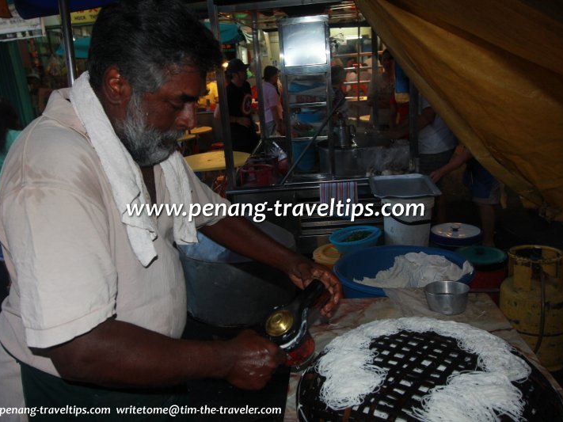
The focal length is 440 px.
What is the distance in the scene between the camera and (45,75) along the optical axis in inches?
470

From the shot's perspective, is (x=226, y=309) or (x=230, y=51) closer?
(x=226, y=309)

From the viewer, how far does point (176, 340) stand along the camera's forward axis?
130 centimetres

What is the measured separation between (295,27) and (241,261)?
265 centimetres

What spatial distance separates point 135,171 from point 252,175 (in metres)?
3.31

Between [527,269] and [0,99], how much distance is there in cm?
581

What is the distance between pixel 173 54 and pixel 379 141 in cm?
437

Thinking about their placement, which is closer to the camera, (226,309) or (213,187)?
(226,309)

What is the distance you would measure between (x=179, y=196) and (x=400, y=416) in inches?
44.5

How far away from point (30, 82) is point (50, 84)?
1.55 ft

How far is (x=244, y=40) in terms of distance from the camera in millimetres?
11808

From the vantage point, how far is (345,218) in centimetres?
470

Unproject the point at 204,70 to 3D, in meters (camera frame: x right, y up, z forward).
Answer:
(-0.26, 0.47, 1.47)

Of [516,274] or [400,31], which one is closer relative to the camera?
[400,31]

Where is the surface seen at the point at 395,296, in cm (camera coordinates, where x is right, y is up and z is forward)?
(58, -44, 226)

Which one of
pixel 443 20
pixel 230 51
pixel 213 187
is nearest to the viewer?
pixel 443 20

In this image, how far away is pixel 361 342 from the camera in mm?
1715

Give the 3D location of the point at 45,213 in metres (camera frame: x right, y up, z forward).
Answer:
(-0.59, -0.01, 1.11)

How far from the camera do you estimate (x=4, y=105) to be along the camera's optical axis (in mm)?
5217

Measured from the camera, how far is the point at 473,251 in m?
3.34

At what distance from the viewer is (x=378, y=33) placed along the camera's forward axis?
216 centimetres

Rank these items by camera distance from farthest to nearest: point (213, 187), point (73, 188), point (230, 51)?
point (230, 51) → point (213, 187) → point (73, 188)

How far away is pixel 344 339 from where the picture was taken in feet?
5.82
